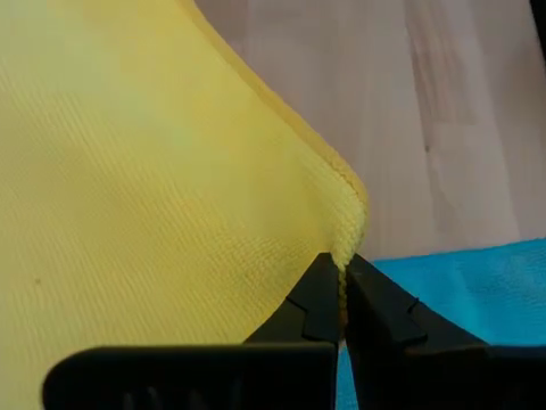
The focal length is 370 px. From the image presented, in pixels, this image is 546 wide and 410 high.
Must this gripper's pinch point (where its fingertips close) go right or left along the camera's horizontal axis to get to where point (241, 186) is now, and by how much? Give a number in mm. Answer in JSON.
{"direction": "left", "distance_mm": 32}

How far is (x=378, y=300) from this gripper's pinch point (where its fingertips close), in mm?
36

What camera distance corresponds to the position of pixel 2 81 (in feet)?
0.523

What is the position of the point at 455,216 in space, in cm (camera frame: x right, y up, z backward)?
(8.7, -0.6, -16.9)

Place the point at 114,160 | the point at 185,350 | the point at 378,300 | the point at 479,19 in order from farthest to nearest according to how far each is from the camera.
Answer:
the point at 479,19, the point at 114,160, the point at 378,300, the point at 185,350

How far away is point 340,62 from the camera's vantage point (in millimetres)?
191

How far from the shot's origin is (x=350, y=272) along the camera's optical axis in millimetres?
87

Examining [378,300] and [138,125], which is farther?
[138,125]

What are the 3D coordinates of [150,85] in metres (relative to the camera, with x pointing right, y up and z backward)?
(-0.053, 0.052, -0.165)

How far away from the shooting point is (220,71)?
17.1 centimetres

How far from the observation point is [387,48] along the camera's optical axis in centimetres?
19.7

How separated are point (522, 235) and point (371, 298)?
14.0 centimetres

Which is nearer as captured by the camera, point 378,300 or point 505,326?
point 378,300

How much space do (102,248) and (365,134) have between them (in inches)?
4.94

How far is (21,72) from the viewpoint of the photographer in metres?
0.161

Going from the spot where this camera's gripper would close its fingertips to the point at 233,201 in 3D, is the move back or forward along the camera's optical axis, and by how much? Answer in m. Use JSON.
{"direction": "forward", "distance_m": 0.040}

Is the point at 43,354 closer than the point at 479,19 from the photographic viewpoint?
Yes

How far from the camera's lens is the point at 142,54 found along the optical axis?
17.0 centimetres

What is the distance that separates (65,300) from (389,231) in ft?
0.431

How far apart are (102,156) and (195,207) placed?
0.043 metres

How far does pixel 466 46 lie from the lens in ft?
0.671

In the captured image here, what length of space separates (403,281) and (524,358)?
0.124 m

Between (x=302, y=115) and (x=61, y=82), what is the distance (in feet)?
0.340

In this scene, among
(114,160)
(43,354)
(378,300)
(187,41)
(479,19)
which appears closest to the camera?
(378,300)

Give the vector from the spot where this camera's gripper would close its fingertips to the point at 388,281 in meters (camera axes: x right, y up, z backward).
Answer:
(0.006, 0.003, 0.027)

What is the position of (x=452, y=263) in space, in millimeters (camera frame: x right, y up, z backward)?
(80, -26, -158)

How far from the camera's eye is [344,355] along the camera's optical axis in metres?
0.138
